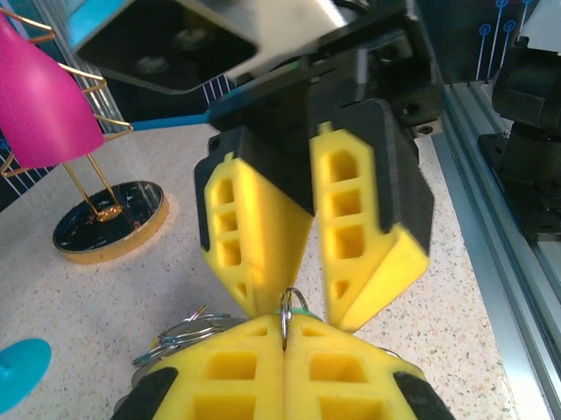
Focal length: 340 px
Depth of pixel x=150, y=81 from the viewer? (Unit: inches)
Around 4 in.
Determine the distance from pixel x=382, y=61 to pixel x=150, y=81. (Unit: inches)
Around 3 in.
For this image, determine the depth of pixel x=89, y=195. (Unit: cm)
Around 56 cm.
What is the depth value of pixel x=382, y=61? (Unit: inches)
Around 5 in.
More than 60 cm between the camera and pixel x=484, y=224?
No.
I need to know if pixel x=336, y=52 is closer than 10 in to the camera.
Yes.
